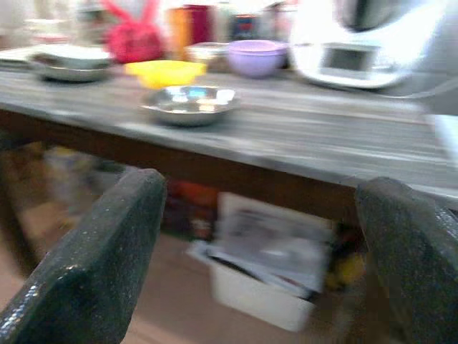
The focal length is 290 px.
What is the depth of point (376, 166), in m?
0.353
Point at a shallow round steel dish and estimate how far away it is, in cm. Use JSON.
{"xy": [177, 105], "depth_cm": 51.3}
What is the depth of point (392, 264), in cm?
8.0
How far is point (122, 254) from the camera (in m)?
0.067
